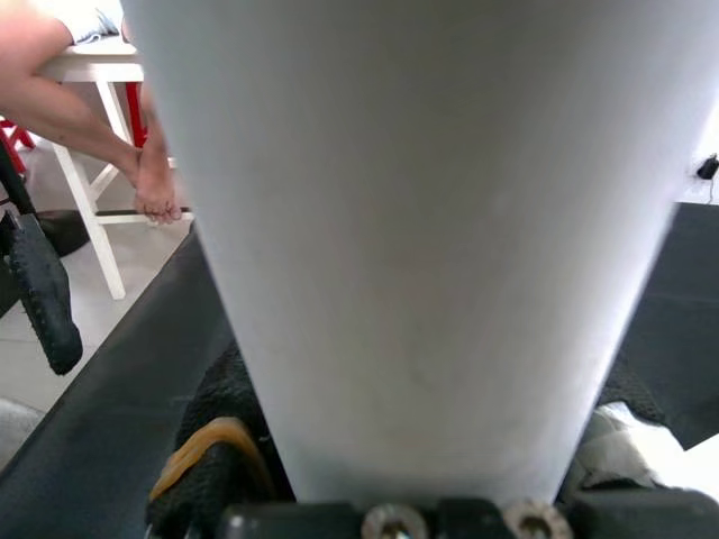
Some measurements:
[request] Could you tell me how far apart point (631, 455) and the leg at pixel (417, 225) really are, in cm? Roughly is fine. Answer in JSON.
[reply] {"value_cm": 5}
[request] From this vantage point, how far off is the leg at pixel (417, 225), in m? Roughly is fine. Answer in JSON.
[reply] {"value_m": 0.04}
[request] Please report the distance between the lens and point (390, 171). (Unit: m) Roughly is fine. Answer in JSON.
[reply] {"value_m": 0.04}
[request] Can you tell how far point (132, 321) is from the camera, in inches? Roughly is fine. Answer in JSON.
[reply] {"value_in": 12}
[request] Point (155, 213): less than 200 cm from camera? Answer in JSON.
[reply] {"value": true}
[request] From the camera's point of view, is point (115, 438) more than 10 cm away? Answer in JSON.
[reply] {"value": true}
